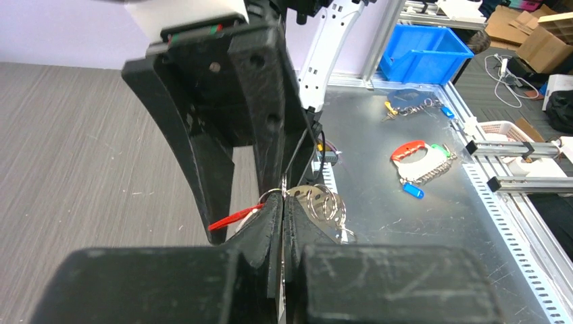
1. Give the depth of the point at x=33, y=162 relative to the camera. (Unit: centimetres) Reply in plain English.
The distance between the lens and the point at x=33, y=162 is 56.0 centimeters.
2. How far is the point at x=262, y=43 from where the picture was taken? (Unit: centimetres) Reply in plain English.
From the viewpoint of this photo, the point at x=262, y=43 is 13.3 centimeters away.
3. Between the point at x=289, y=244 and the point at x=538, y=99, which is at greater depth? Reply in plain English.
Of the point at x=289, y=244 and the point at x=538, y=99, the more remote from the camera is the point at x=538, y=99.
4. What's the straight distance from the point at x=33, y=162 over to the point at x=538, y=99? (Unit: centimetres) Reply in plain English.
A straight line from the point at x=33, y=162 to the point at x=538, y=99 would be 337.7 centimeters long.
5. Give the depth of the point at x=314, y=67 relative to the camera. (Unit: centimetres) Reply in plain English.
The point at x=314, y=67 has a depth from the camera of 50.0 centimeters.
6. I'm wondering how far the point at x=469, y=25 is from the point at x=529, y=102. (Unit: centimetres) Reply in plain English.
Between the point at x=529, y=102 and the point at x=469, y=25, the distance is 183.5 centimeters.
7. In the actual world, the point at x=314, y=67 is how far from the point at x=289, y=244? (Unit: centimetres) Reply in plain English.
The point at x=289, y=244 lies at a distance from the point at x=314, y=67 of about 46.2 centimeters.
8. What's farther from the viewpoint: the point at x=469, y=25 or the point at x=529, y=102? Reply in plain English.
As for the point at x=469, y=25 and the point at x=529, y=102, the farther away is the point at x=529, y=102.
